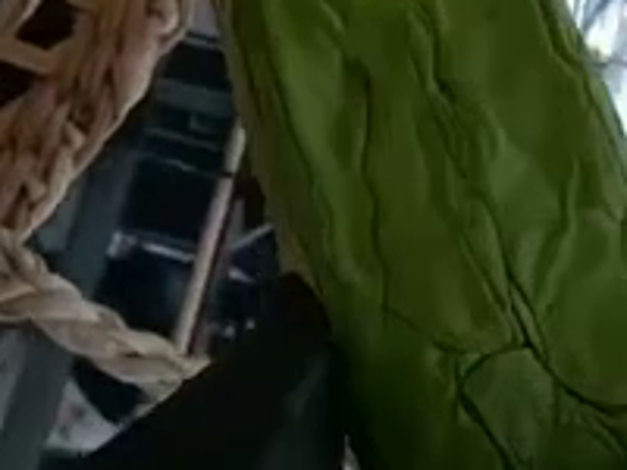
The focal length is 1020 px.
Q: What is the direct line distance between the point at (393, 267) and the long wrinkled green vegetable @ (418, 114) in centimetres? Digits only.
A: 1.5
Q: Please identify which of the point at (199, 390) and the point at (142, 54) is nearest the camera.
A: point at (199, 390)
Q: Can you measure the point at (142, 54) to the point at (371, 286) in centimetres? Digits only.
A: 17.7
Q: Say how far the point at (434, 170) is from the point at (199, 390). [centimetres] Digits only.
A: 3.0
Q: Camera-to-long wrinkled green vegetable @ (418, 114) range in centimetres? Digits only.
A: 9.6
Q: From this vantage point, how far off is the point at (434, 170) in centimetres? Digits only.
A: 9.5
